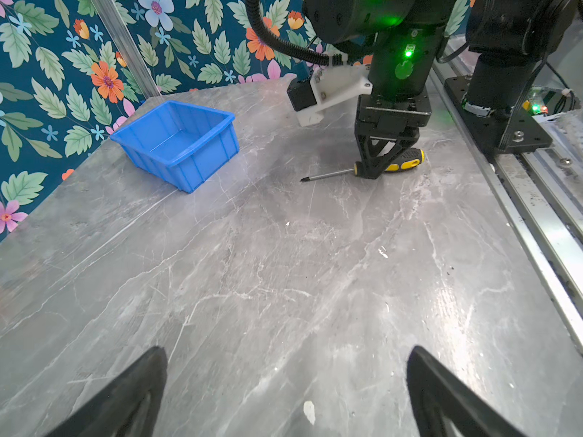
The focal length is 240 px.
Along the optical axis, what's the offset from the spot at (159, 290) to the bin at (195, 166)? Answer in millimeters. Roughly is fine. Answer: With the spot at (159, 290) set to zero depth, the bin at (195, 166) sits at 93 millimetres.
